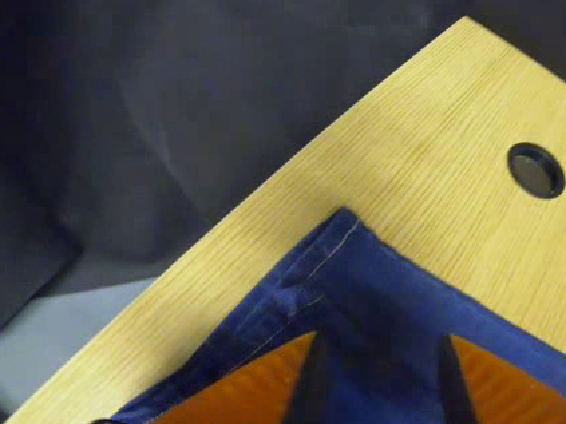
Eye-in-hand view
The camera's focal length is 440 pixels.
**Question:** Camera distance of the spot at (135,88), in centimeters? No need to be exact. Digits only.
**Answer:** 54

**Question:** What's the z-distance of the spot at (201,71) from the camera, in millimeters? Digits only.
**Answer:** 515

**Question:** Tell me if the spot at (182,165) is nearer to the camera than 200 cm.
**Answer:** yep

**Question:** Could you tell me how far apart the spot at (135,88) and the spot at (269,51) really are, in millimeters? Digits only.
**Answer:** 197

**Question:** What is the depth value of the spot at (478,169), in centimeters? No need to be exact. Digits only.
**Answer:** 29

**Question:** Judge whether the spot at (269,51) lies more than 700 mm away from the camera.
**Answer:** nope

